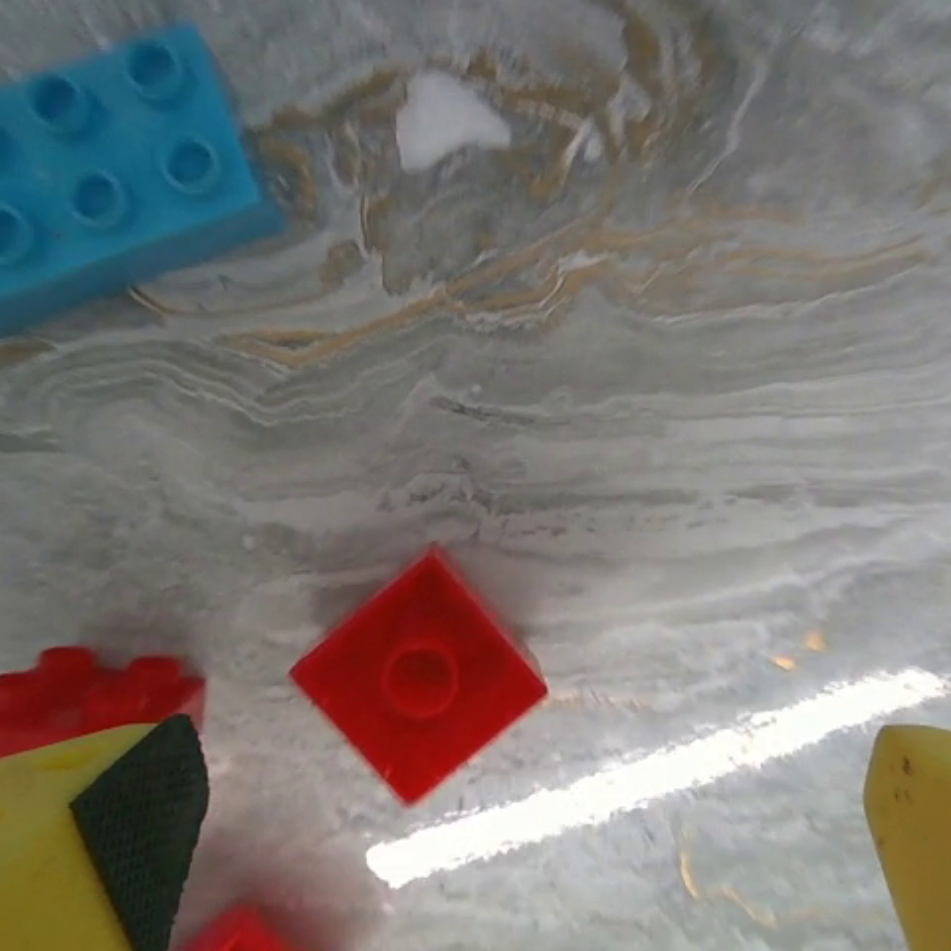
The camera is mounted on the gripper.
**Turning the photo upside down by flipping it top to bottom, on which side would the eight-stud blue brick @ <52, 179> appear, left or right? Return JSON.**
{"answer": "left"}

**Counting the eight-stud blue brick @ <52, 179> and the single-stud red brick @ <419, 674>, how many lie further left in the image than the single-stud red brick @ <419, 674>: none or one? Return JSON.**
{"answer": "one"}

